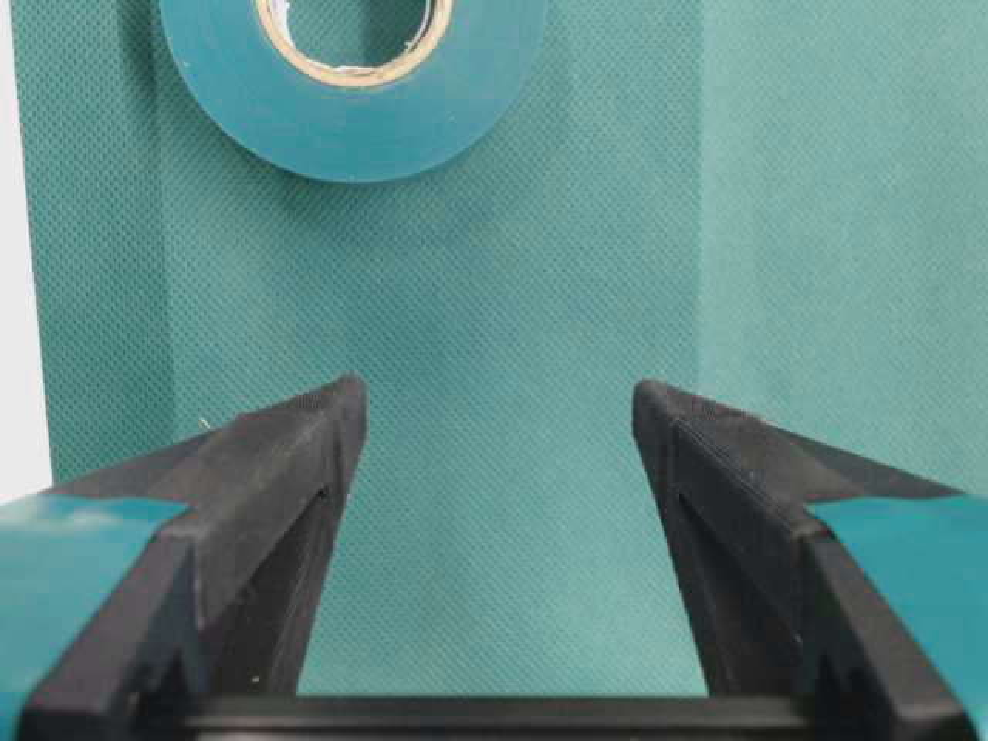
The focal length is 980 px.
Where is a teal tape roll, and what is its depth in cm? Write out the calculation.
Location: (320, 130)
Opposite edges: (192, 91), (519, 91)
Size in the image = 519 − 192 = 327 px
Physical size ≈ 6.0 cm
Depth = focal length × physical size / size in the image = 980 × 6.0 / 327 = 18.0 cm
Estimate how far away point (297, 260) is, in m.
0.200
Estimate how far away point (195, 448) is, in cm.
12.5
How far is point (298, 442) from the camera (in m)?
0.133
